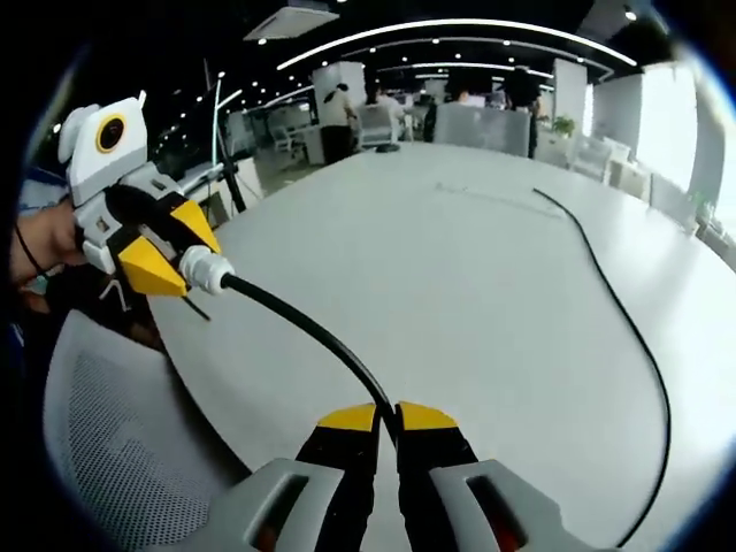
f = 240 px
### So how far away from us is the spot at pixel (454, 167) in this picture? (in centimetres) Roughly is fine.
66 centimetres.

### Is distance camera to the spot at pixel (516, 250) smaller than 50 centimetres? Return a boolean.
True

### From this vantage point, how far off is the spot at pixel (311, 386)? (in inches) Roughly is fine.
8 inches.

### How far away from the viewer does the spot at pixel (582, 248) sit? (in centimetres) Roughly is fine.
30 centimetres.

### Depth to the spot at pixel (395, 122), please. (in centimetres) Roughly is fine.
234 centimetres.

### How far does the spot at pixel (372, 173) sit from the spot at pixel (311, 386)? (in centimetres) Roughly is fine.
62 centimetres.

